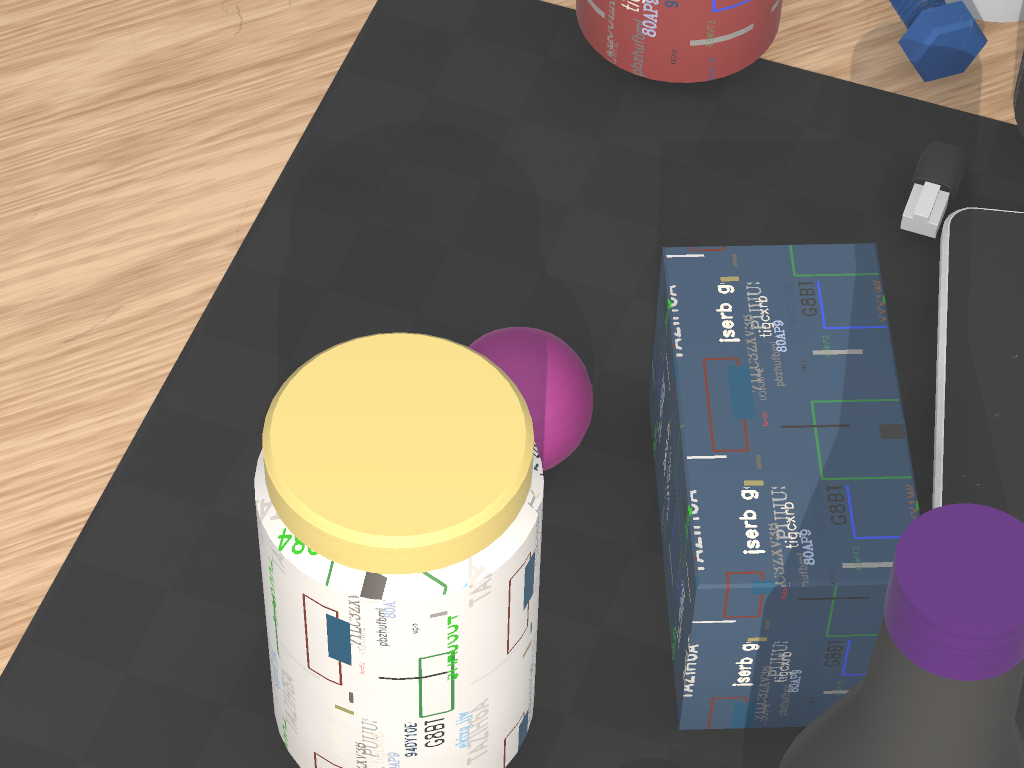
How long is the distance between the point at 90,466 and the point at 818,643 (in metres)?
0.23

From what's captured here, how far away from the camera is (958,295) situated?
87.2 centimetres

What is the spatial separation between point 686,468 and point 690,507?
13 millimetres

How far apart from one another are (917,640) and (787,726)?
249 mm

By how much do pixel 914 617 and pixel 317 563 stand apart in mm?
193

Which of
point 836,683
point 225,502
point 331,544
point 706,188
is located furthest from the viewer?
point 706,188

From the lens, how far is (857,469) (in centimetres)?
75.1

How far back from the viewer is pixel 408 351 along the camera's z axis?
0.70m

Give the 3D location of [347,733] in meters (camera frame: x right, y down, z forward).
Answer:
(-0.043, 0.091, 0.732)

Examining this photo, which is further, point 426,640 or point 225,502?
point 225,502

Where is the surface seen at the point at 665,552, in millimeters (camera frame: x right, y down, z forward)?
(44, 49, 811)

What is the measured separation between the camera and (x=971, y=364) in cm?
85.5

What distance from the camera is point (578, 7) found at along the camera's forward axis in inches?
37.15

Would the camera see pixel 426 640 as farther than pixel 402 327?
No

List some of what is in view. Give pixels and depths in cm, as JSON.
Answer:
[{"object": "box", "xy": [775, 475], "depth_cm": 74.9}]

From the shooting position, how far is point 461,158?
916 mm

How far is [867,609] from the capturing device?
73.8 centimetres

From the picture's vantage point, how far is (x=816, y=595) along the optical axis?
732 mm
